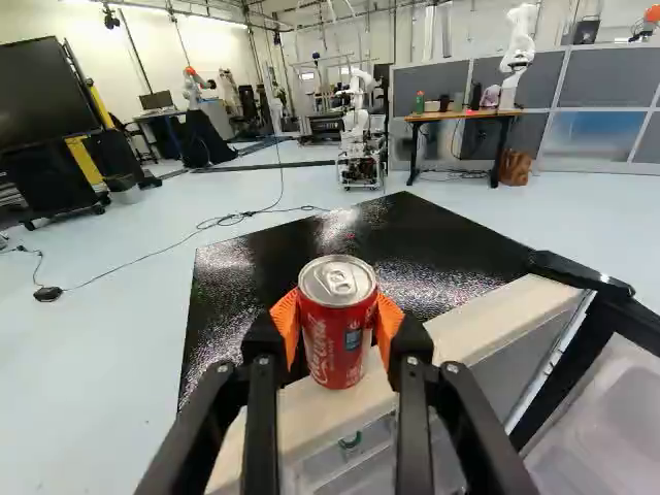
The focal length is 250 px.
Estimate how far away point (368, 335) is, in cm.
17.9
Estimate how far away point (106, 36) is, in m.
4.34
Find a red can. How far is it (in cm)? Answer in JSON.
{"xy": [337, 289], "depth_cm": 16.1}
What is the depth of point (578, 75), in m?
2.38
